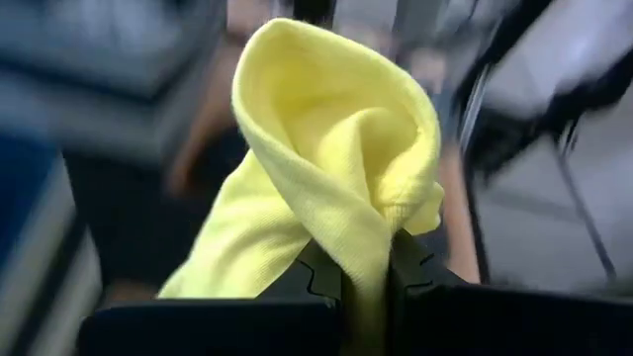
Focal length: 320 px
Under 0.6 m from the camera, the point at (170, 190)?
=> yes
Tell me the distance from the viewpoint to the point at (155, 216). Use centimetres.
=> 35.9 cm
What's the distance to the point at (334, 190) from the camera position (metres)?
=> 0.082 m
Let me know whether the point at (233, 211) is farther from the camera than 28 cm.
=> no
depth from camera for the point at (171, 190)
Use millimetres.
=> 380 mm
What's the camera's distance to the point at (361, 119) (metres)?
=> 0.100 m
